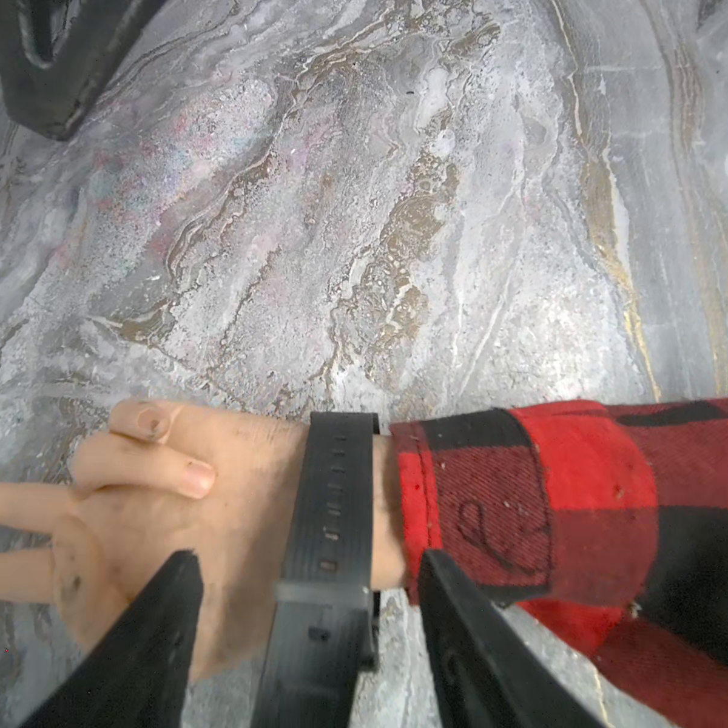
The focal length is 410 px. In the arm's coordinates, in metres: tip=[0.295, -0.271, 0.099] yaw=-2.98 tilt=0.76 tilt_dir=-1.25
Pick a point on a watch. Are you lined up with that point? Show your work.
Watch: pixel (321, 648)
Going straight down, the gripper lands at: (310, 575)
Offset right in the picture ≈ 0.003 m
Offset up in the picture ≈ -0.013 m
Picture right, in the arm's axes = (cos(yaw), sin(yaw)) = (cos(-2.98), sin(-2.98)) = (-0.987, -0.161)
Picture up, in the arm's axes = (-sin(yaw), cos(yaw)) = (0.161, -0.987)
Move = offset right × picture right + offset up × picture up = 0.003 × (-0.987, -0.161) + (-0.013) × (0.161, -0.987) = (-0.005, 0.012) m
Goal = tip + move = (0.295, -0.271) + (-0.005, 0.012) = (0.290, -0.259) m
Distance to move = √((-0.005)² + 0.012²) = 0.013 m
Lined up (within 0.02 m)? 0.013 < 0.02, so yes
